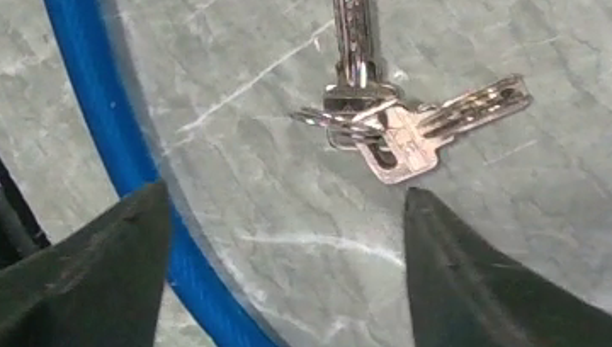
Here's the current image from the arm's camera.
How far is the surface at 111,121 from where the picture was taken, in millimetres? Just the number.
205
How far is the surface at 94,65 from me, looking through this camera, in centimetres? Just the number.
20
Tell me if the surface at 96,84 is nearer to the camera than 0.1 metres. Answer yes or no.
No.
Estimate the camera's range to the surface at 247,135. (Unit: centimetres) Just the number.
19
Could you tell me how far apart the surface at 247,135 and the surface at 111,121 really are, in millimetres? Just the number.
41
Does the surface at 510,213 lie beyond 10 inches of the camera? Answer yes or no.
No.
